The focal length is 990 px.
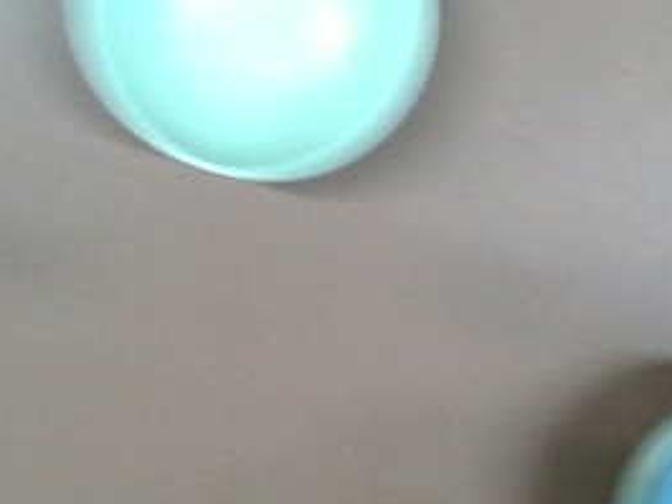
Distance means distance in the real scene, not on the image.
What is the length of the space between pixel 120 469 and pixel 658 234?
27.3cm

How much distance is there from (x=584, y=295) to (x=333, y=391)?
4.98 inches

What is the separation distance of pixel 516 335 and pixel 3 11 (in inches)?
10.58

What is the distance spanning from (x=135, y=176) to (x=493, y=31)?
6.78 inches

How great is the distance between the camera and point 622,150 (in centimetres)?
45.2

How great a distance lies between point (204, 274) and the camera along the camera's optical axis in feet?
1.47

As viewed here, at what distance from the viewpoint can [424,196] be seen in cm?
44.9

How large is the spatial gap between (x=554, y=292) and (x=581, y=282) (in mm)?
14

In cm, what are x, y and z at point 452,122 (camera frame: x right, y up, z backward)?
(5.3, 5.9, -44.5)

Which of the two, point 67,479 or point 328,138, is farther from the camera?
point 67,479

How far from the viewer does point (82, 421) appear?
451 millimetres

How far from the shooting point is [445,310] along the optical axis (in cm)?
45.6

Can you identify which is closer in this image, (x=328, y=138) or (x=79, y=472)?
(x=328, y=138)

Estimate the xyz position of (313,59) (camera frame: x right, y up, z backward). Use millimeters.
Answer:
(-9, 83, -427)

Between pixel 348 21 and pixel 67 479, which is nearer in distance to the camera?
pixel 348 21

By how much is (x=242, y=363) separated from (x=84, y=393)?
0.07m

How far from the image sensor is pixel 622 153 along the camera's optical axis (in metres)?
0.45

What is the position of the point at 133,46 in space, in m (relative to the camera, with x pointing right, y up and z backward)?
(-0.084, 0.085, -0.415)

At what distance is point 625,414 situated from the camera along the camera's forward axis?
0.47m

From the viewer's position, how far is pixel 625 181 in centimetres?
45.4

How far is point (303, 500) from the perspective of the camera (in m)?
0.46
